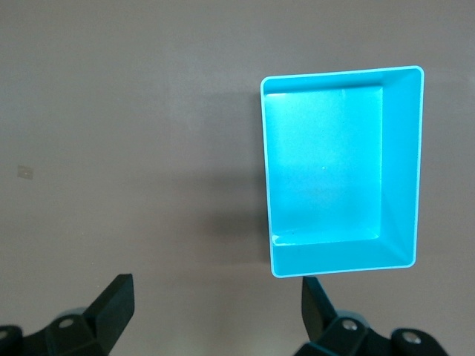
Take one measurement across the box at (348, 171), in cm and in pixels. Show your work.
True size ≈ 25.5 cm
Edge pixels: (266, 177), (420, 167)
Size in pixels = √((420 - 266)² + (177 - 167)²) = 154 px
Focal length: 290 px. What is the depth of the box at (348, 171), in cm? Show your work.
Depth = focal length × true size / size in pixels = 290 × 25.5 / 154 = 48.0 cm
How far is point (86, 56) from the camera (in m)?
0.504
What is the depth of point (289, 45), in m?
0.505
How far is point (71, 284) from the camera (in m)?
0.585
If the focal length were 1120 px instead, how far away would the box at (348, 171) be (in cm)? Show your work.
Depth = focal length × true size / size in pixels = 1120 × 25.5 / 154 = 185.5 cm
